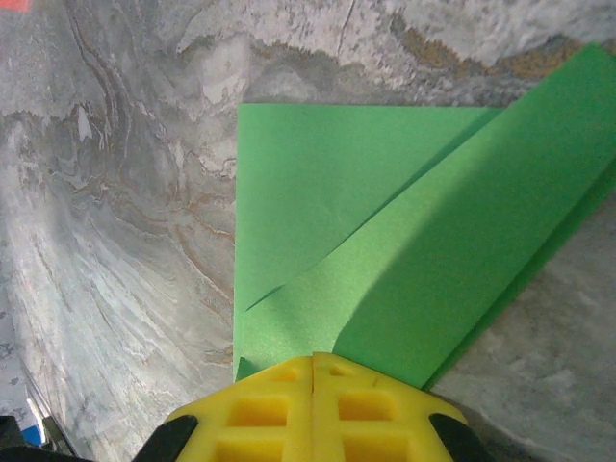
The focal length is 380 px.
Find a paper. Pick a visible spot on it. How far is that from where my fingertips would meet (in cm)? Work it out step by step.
Where the fingertips would meet: at (313, 373), depth ≈ 9.3 cm
Paper: at (395, 225), depth ≈ 7.1 cm
Ahead = object depth − fingertip depth = 7.1 − 9.3 = -2.2 cm
Right of the fingertips ≈ 1.5 cm
Down from the fingertips ≈ -3.6 cm
Distance = √(ahead² + right² + down²) = √((-2.2)² + 1.5² + (-3.6)²) = 4.5 cm
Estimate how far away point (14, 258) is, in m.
0.47
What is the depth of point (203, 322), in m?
0.14
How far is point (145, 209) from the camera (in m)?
0.16
